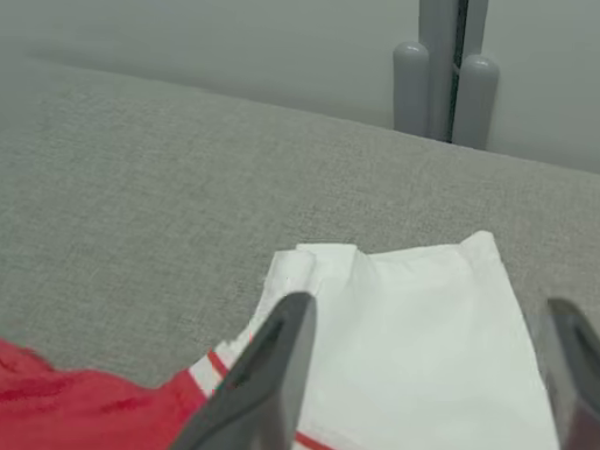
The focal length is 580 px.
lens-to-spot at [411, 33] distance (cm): 57
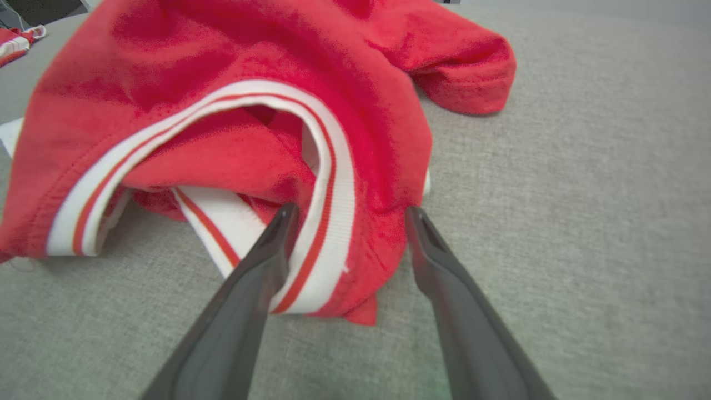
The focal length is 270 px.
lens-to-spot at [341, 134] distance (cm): 10
